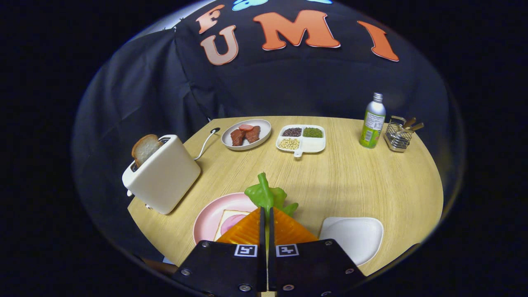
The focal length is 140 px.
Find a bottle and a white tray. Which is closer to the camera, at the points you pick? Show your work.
Bottle: pixel (374, 114), depth ~ 27.7 cm
White tray: pixel (312, 144), depth ~ 42.4 cm
Compare the depths: 27.7 < 42.4
Answer: bottle
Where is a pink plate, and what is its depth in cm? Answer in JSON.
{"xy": [235, 201], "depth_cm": 28.9}
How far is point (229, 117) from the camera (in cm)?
107.0
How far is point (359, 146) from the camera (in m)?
0.39
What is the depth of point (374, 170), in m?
0.29
